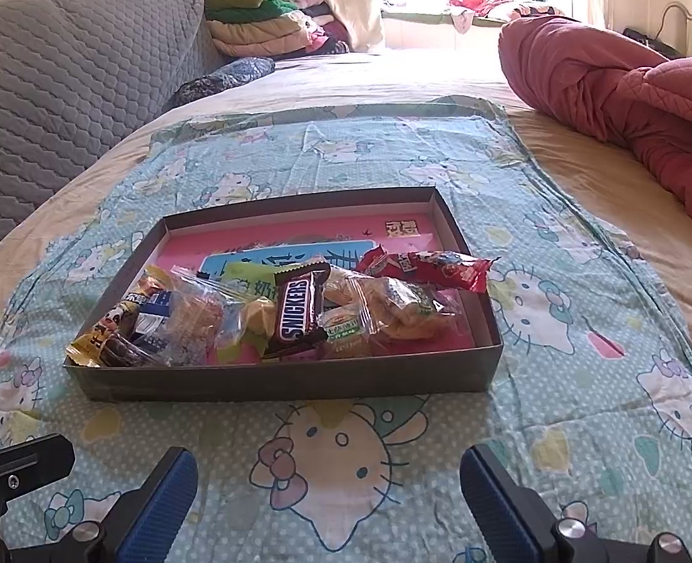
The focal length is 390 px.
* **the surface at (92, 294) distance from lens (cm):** 34
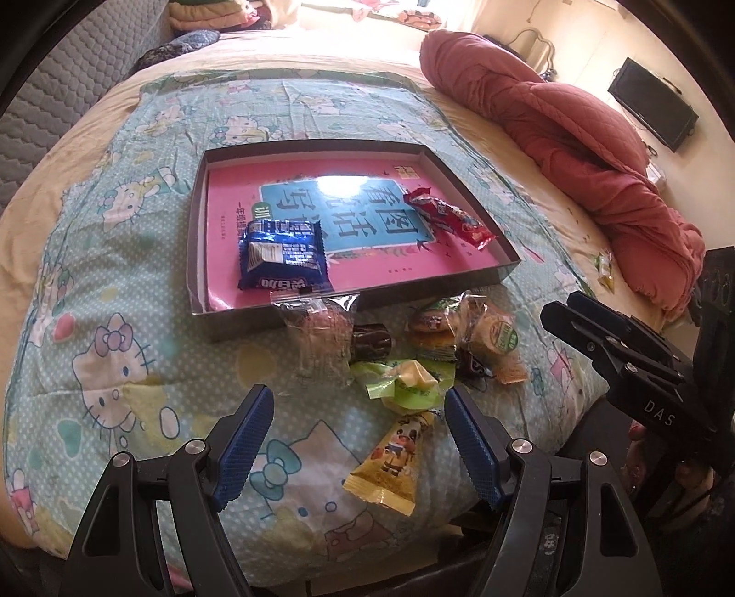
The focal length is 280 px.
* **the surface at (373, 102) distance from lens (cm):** 48
